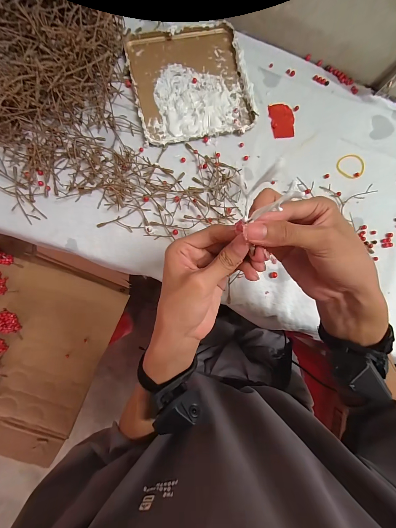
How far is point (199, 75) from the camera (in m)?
0.373
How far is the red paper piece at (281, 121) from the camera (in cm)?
40.2
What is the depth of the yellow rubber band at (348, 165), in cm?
40.9
